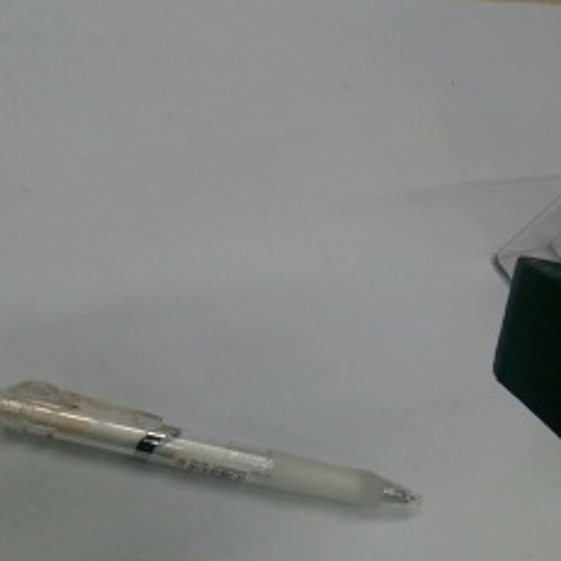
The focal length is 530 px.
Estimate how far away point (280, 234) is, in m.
0.240
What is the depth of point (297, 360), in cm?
20.3
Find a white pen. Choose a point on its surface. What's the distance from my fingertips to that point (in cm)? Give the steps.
Where the fingertips would meet: at (253, 279), depth ≈ 11.2 cm
White pen: at (40, 409), depth ≈ 16.5 cm
Ahead = object depth − fingertip depth = 16.5 − 11.2 = 5.3 cm
Right of the fingertips ≈ -6.2 cm
Down from the fingertips ≈ 4.2 cm
Distance = √(ahead² + right² + down²) = √(5.3² + (-6.2)² + 4.2²) = 9.2 cm
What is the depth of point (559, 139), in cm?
34.7
